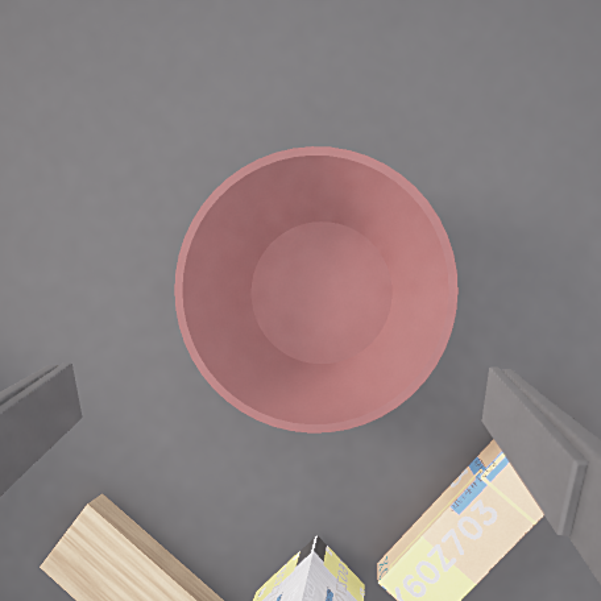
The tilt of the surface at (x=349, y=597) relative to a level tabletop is 90 deg.
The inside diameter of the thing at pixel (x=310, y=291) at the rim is 8.3 cm.
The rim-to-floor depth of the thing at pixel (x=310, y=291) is 2.4 cm.
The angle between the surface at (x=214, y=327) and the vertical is 33 deg.
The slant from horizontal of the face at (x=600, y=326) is 0 deg.
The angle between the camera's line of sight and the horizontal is 80 deg.
